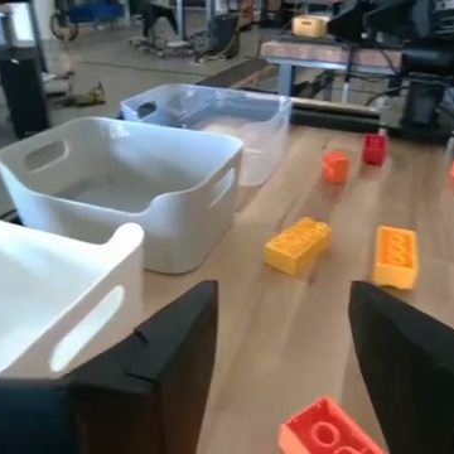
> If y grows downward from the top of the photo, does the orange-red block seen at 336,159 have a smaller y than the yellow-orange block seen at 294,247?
Yes
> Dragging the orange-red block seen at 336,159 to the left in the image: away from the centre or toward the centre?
Toward the centre
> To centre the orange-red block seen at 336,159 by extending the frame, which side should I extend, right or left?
Right
